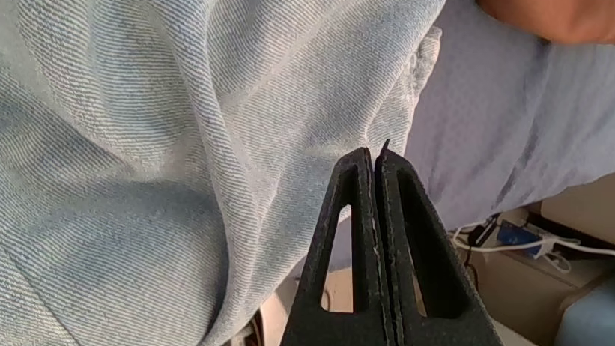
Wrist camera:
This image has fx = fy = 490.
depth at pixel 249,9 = 15.0 cm.
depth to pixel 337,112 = 19.5 cm.
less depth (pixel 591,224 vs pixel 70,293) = Pixel 70,293.
